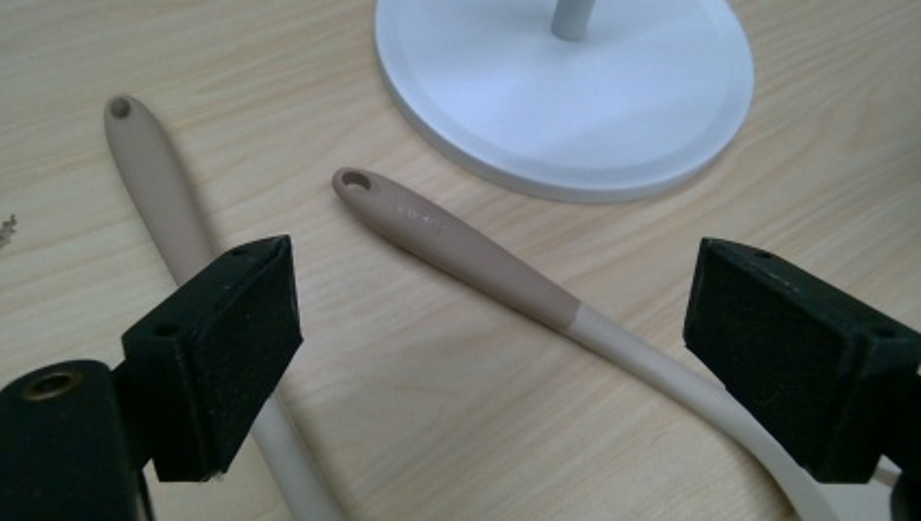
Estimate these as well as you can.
Taking its longest dimension, the tan handle seen at (394, 211) measures about 11.6 cm.
A grasp on the tan handle seen at (394, 211) requires a jaw opening of about 2.0 cm.
The tan handle seen at (394, 211) sits 19.9 cm from the camera.
